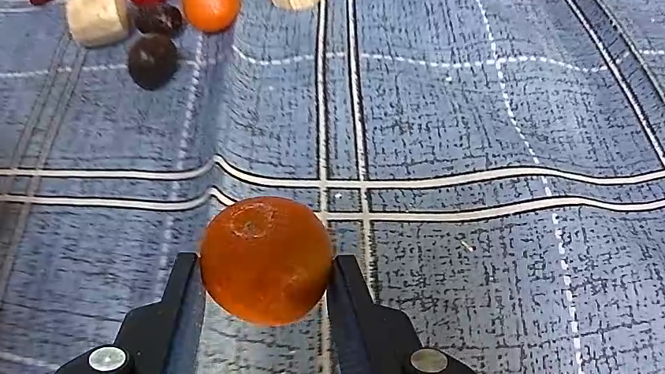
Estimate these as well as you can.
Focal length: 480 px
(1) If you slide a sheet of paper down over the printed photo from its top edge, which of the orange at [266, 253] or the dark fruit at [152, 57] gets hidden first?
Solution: the dark fruit
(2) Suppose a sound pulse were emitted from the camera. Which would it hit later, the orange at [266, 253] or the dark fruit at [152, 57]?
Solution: the dark fruit
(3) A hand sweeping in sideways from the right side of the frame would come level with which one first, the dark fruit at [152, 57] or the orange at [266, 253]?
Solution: the orange
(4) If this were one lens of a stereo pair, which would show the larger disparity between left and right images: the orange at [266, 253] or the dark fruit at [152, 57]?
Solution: the orange
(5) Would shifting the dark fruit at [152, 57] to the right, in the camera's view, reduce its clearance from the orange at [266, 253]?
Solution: yes
